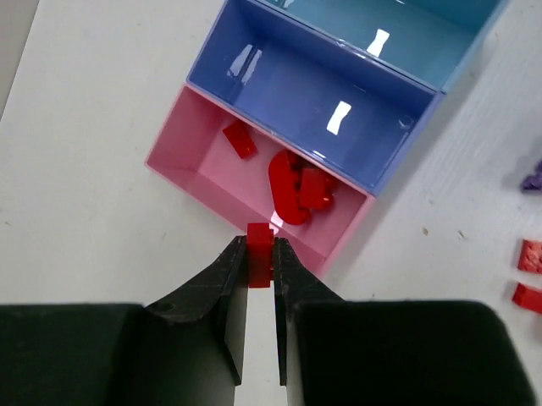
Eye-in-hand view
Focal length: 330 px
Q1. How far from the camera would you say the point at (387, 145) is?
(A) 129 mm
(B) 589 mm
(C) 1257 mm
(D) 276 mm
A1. (D)

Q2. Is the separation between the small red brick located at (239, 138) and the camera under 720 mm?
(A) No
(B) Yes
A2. (B)

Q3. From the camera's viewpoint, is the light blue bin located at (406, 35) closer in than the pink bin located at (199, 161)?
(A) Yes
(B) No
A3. (A)

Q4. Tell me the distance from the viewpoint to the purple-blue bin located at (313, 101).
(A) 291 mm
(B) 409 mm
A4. (A)

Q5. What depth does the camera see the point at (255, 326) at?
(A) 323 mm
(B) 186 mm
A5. (A)

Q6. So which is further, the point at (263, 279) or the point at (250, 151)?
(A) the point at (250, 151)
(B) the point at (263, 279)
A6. (A)

